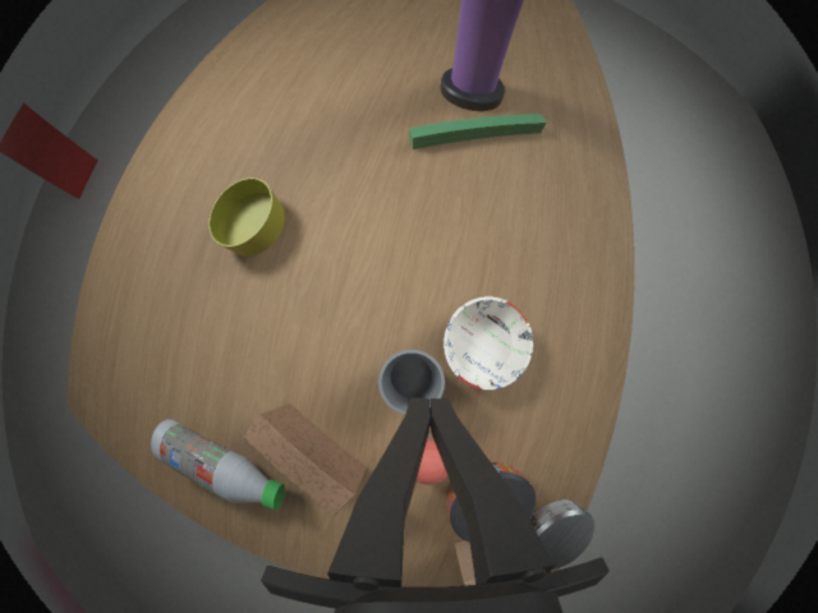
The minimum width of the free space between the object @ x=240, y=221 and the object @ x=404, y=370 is 7.1 inches.
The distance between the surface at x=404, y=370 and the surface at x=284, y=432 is 4.8 inches.
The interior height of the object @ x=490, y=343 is 1.0 inches.
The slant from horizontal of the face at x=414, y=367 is 0 degrees.
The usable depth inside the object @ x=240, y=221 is 1.2 inches.
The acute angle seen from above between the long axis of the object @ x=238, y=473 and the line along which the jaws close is 10 degrees.
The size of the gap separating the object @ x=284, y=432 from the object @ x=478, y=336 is 4.9 inches.
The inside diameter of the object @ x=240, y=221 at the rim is 3.1 inches.
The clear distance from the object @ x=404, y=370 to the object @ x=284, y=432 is 2.9 inches.
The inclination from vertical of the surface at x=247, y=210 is 90 degrees.
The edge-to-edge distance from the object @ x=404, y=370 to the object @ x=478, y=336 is 0.4 inches.
